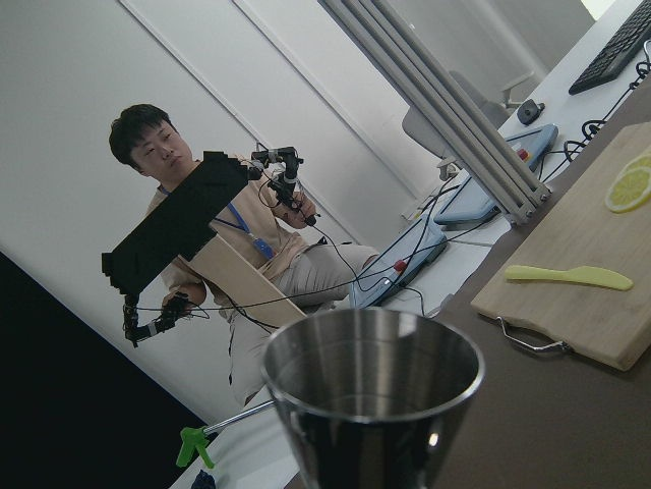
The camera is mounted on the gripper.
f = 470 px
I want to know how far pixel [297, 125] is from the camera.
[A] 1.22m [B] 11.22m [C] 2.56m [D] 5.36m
C
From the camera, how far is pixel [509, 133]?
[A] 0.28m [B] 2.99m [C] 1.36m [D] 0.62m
C
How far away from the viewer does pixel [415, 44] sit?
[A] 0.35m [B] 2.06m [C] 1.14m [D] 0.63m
D
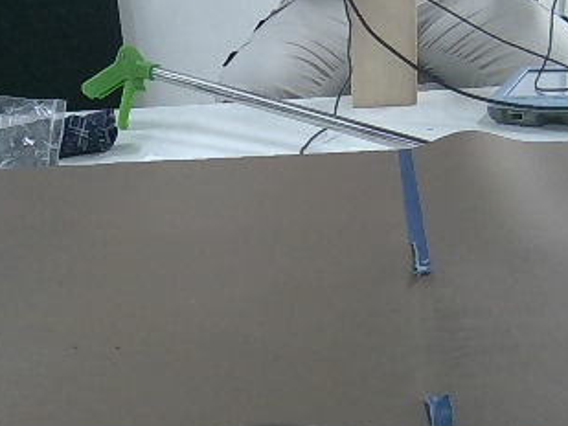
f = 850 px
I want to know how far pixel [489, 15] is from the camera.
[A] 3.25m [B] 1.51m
B
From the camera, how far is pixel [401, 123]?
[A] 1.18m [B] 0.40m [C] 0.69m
A
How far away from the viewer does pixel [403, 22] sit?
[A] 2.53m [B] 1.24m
B
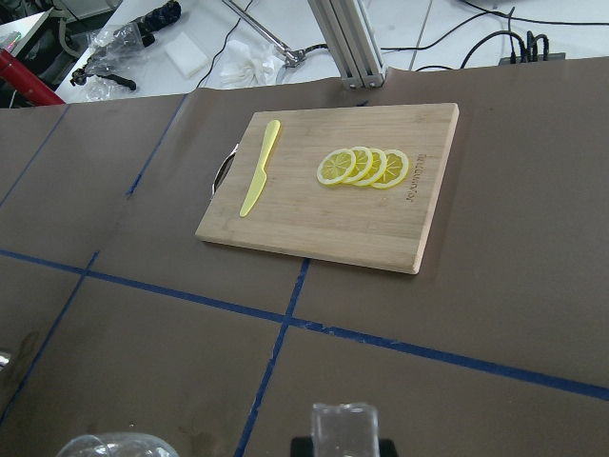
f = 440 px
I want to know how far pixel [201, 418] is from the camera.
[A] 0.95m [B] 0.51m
B
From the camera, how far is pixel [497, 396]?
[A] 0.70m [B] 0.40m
B
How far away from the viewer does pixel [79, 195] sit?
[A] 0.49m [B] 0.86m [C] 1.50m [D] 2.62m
B
